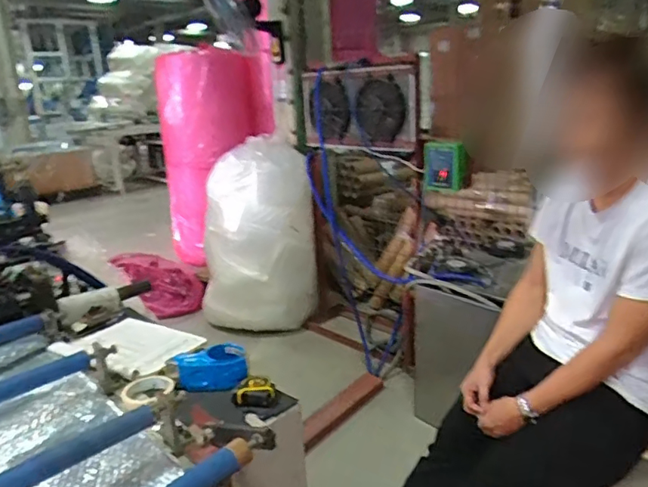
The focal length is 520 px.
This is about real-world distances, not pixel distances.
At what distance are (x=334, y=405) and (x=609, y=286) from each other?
1277 millimetres

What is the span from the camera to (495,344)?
130.6 centimetres

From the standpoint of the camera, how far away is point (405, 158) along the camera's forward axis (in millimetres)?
2348

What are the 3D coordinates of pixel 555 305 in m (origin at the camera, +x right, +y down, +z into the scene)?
(0.528, 0.141, 1.182)

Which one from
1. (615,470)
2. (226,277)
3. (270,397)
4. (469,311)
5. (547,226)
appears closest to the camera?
(270,397)

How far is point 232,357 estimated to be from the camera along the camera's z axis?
1.054 metres

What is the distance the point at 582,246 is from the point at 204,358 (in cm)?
86.0

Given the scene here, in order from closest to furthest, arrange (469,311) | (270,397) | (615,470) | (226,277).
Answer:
1. (270,397)
2. (615,470)
3. (469,311)
4. (226,277)

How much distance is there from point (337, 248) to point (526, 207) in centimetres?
101.6

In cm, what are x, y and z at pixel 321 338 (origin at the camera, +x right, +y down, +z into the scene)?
(-1.4, 50.6, 276.5)

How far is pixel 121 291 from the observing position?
57.06 inches

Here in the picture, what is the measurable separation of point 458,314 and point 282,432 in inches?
48.09

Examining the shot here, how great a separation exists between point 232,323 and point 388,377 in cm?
93.6

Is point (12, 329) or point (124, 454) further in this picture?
point (12, 329)

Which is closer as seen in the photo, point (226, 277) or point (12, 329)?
point (12, 329)

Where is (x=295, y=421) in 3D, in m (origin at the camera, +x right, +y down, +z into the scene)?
(-0.053, 0.331, 0.965)

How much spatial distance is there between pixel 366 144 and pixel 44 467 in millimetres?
2050

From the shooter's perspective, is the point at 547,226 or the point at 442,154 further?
the point at 442,154

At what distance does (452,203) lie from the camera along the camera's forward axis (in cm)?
265.5

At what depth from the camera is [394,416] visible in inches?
82.18

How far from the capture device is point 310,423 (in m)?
2.009

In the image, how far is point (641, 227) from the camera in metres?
0.996

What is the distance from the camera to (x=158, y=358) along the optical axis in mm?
1140
